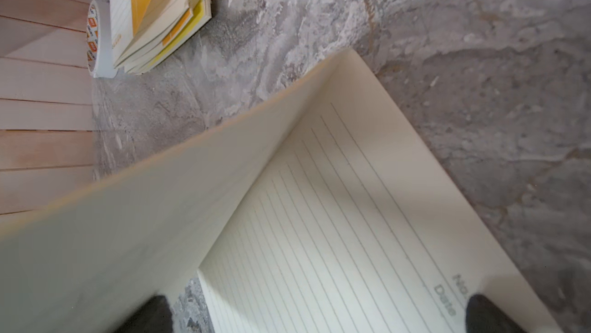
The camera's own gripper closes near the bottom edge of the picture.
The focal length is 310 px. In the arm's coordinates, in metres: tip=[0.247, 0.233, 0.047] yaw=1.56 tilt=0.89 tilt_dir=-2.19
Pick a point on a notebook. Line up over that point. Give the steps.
Notebook: at (340, 250)
Where the gripper would land: (388, 279)
Gap right in the image: about -0.024 m
Gap up in the image: about 0.005 m
Image right, in the arm's axes = (cos(yaw), sin(yaw)) = (cos(1.56), sin(1.56)) = (0.011, 1.000)
Image up, in the arm's axes = (-sin(yaw), cos(yaw)) = (-1.000, 0.011)
Move = gap right * image right + gap up * image up = -0.024 * (0.011, 1.000) + 0.005 * (-1.000, 0.011) = (-0.005, -0.024) m
Goal = tip + move = (0.247, 0.233) + (-0.005, -0.024) = (0.242, 0.209) m
Length of the move = sqrt((-0.005)^2 + (-0.024)^2) = 0.025 m
Lined up to begin with (within 0.02 m)? 0.025 >= 0.02, so no
